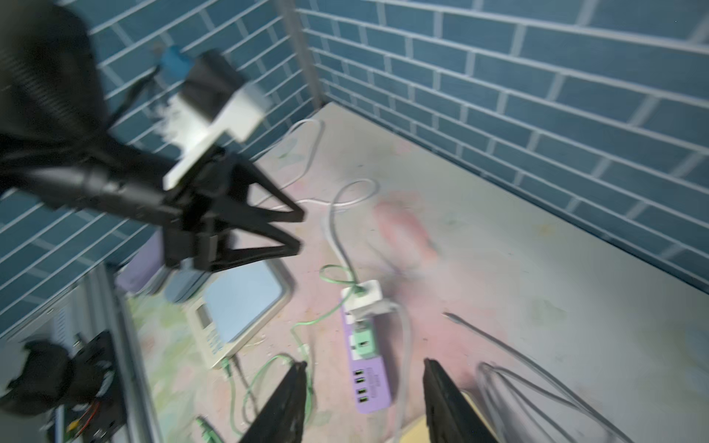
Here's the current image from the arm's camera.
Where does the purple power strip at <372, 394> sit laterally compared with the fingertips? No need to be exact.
Right: 2cm

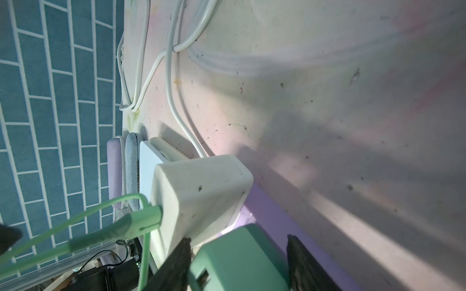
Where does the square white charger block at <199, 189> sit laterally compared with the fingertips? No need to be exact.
Left: 2cm

